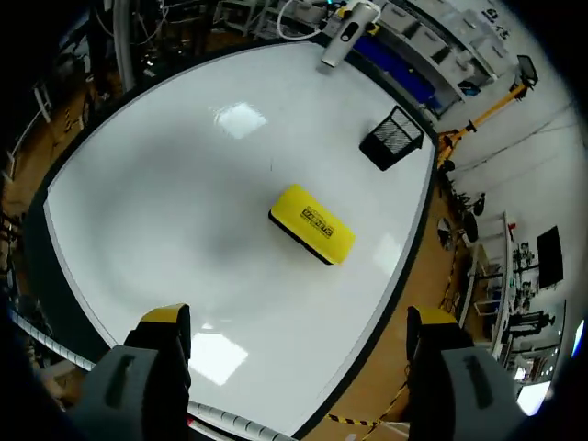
How much distance separates the camera from the spot at pixel [339, 120]? Reply in plain English.
Answer: The spot at pixel [339, 120] lies at roughly 346 mm from the camera.
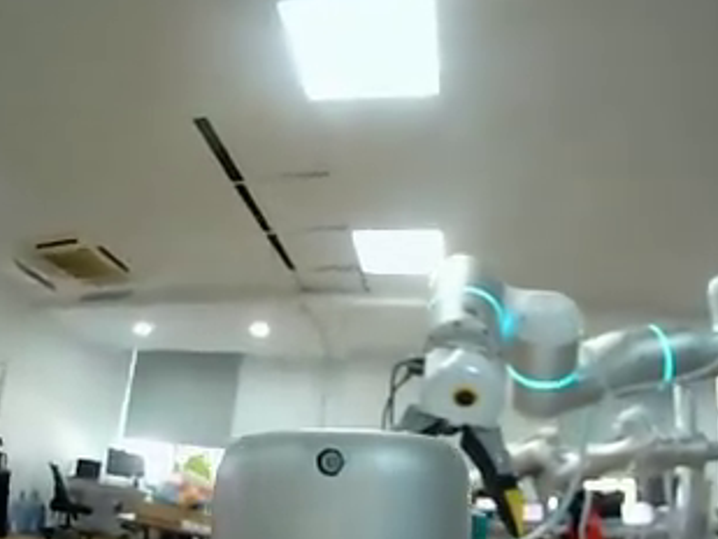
How much distance separates the camera from the spot at pixel [279, 375]? Reply in plain English.
Answer: The spot at pixel [279, 375] lies at roughly 5397 mm from the camera.
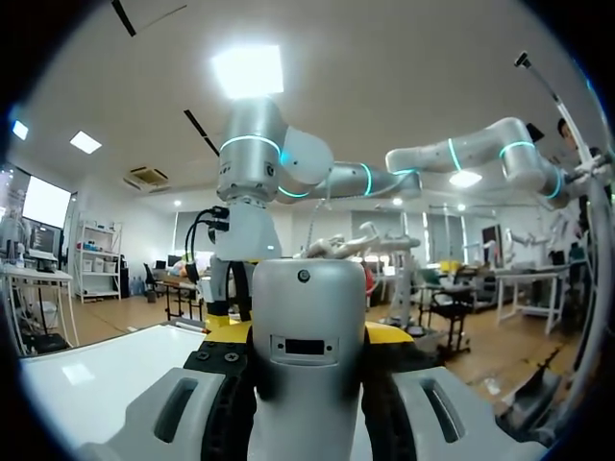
How much distance separates the camera from the spot at pixel [278, 139]? Reply in plain English.
Answer: The spot at pixel [278, 139] lies at roughly 296 mm from the camera.
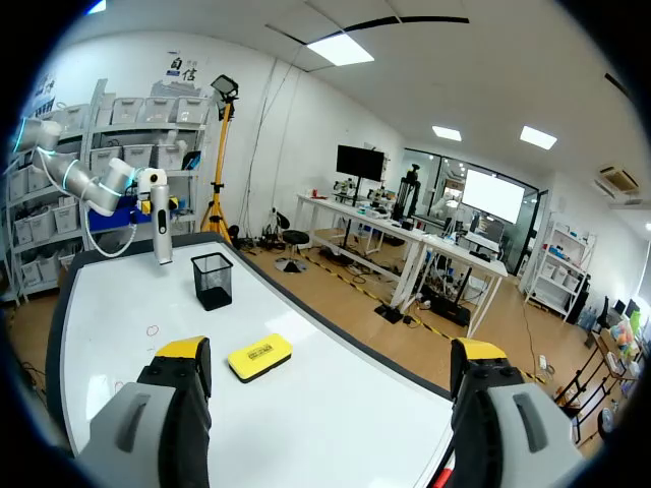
How much distance separates the camera from the spot at pixel [421, 178]? Reply in plain English.
Answer: The spot at pixel [421, 178] lies at roughly 5340 mm from the camera.
